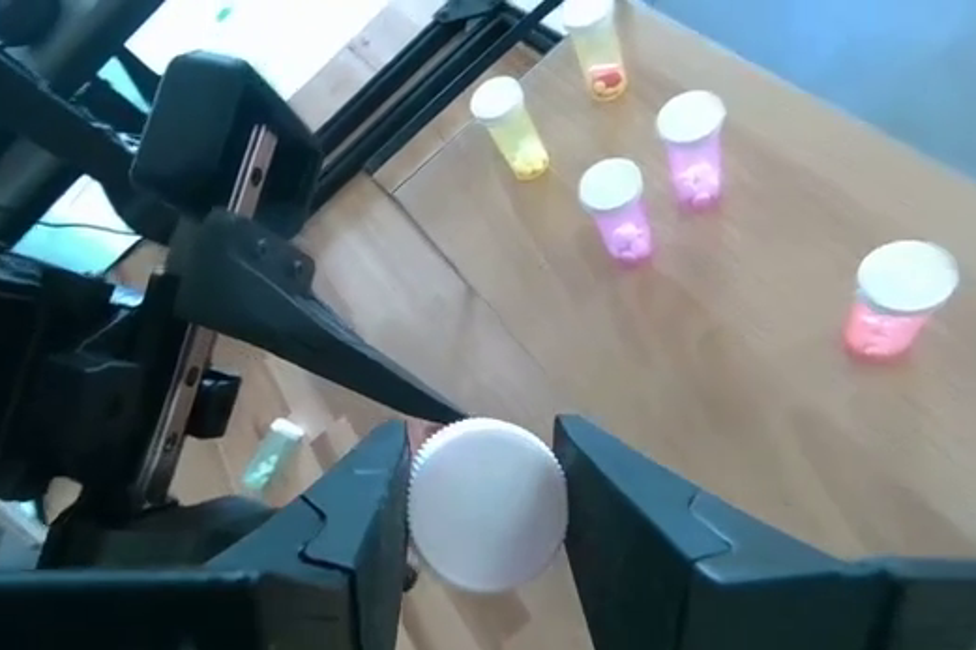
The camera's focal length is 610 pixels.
Which has less clearance from the photo's top edge, the pink medicine bottle at 907,278 or the yellow bottle at 499,102?
Answer:
the yellow bottle
Would it be incorrect to say the yellow bottle at 499,102 sits farther from the lens than the white cap at 486,478?
Answer:
no
Which sits closer to the frame's left border: the white cap at 486,478 or the pink medicine bottle at 907,278?
Answer:
the white cap
If someone looked at this image through the back of the sheet, on which side of the pink medicine bottle at 907,278 would they see the white cap at 486,478, right or left?
Answer:
right
For a time-of-flight sensor at the lens, would the pink medicine bottle at 907,278 or the yellow bottle at 499,102 return its echo earlier? Answer the yellow bottle at 499,102 or the pink medicine bottle at 907,278.
Answer:
the pink medicine bottle
